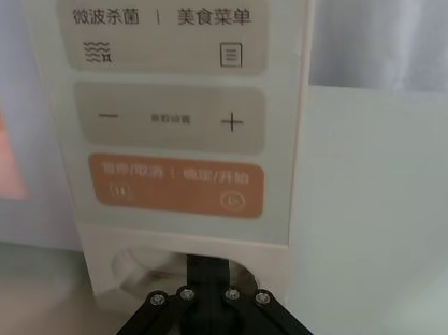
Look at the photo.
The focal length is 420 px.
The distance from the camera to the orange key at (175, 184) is 14 cm.
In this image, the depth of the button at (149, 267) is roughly 17 cm.
